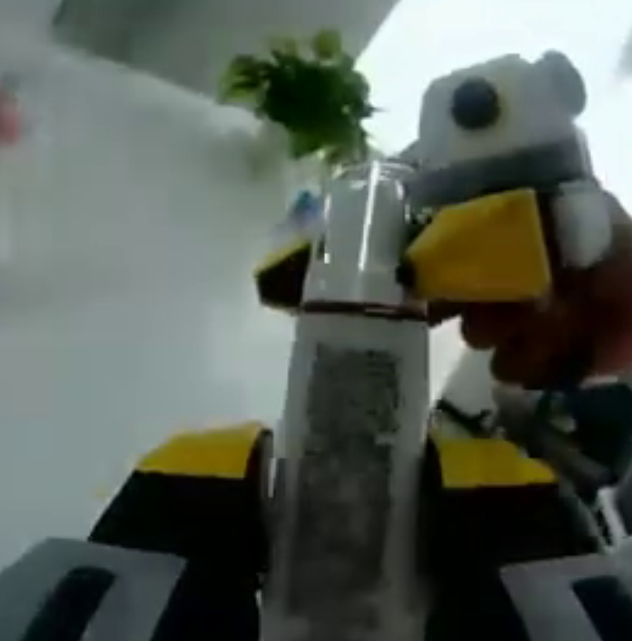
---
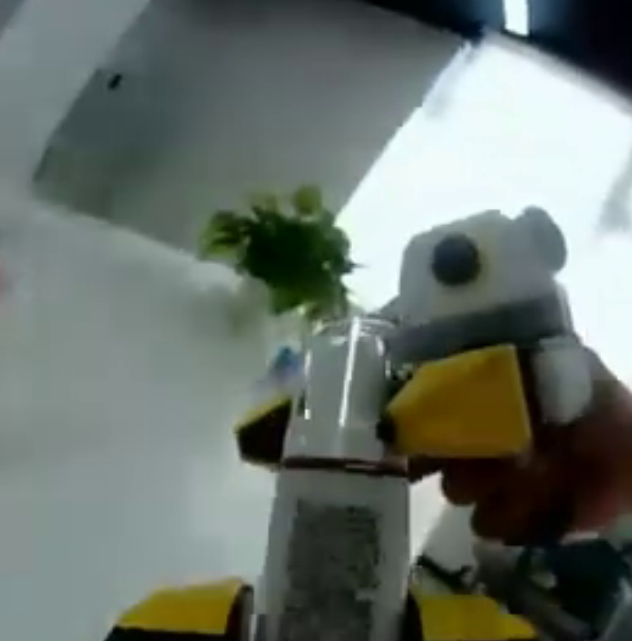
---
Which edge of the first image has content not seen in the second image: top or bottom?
bottom

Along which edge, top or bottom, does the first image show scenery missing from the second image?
bottom

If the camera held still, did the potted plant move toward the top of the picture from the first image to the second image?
no

